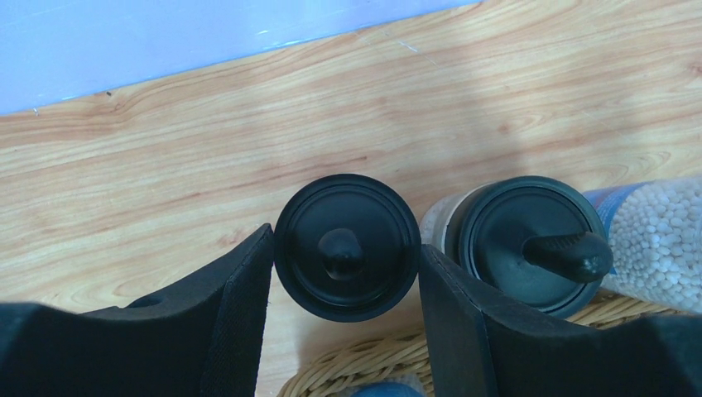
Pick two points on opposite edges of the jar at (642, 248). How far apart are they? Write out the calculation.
Physical size ≈ 5.4 cm
Edges: (642, 183), (642, 299)
Size in the image = 299 - 183 = 116 px
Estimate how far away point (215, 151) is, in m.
0.261
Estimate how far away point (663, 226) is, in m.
0.139
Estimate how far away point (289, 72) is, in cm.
26.3
